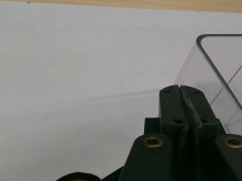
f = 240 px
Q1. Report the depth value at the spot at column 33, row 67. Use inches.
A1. The spot at column 33, row 67 sits about 8.0 in away.

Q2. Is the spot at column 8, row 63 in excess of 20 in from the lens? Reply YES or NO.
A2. NO

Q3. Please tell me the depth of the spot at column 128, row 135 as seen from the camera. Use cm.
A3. The depth is 17.8 cm.

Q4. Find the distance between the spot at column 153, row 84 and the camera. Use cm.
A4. The camera is 21.5 cm from the spot at column 153, row 84.

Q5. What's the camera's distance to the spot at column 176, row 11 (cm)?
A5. Estimated at 30.0 cm.

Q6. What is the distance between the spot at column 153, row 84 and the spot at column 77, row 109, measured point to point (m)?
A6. Close to 0.070 m.

